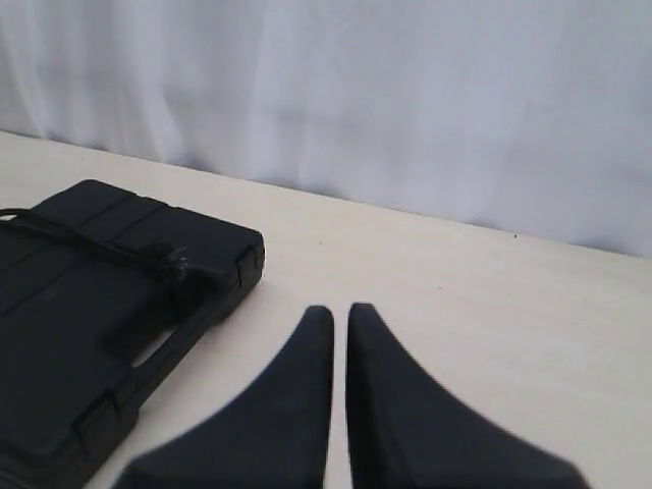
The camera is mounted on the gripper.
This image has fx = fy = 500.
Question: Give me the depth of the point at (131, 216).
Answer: The point at (131, 216) lies at roughly 18.5 in from the camera.

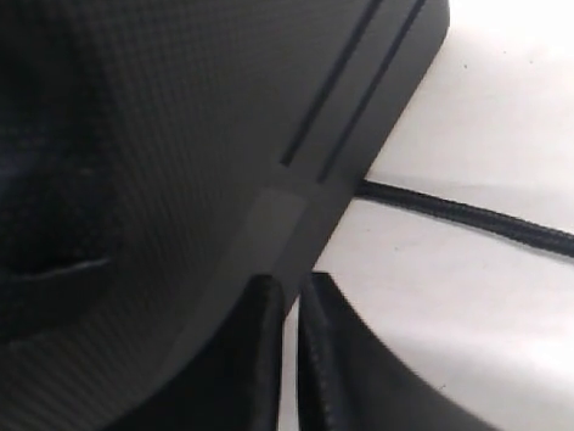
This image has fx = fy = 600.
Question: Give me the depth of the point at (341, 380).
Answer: The point at (341, 380) lies at roughly 3.1 in from the camera.

